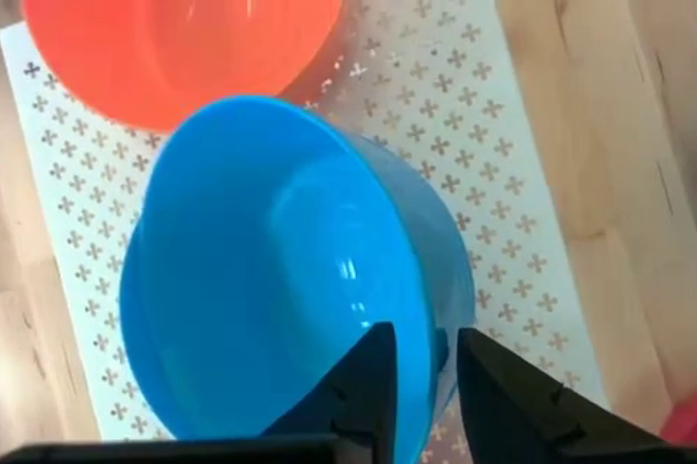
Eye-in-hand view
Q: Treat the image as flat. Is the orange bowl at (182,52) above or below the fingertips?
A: above
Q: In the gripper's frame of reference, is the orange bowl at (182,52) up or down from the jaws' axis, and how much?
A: up: 7.3 cm
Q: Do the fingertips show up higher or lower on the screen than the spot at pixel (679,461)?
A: higher
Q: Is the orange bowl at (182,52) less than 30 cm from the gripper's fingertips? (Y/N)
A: Y
